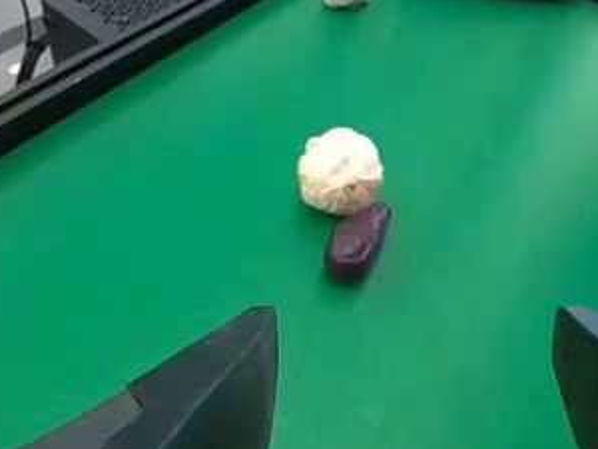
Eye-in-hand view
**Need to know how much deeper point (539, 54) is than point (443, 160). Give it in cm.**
9.8 centimeters

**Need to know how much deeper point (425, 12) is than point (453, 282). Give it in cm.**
18.3 centimeters

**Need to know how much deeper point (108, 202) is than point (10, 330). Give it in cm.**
5.5 centimeters

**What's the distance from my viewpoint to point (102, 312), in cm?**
30.2 centimeters

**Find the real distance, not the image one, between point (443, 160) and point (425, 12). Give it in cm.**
17.7 centimeters

